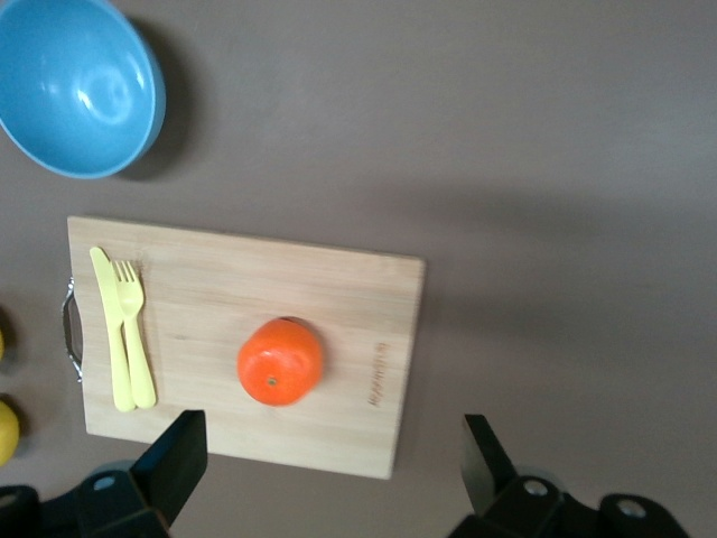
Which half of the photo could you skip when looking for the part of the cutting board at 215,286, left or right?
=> Right.
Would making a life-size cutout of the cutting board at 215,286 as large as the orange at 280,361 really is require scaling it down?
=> Yes.
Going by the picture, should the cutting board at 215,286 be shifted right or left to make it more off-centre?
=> Left.
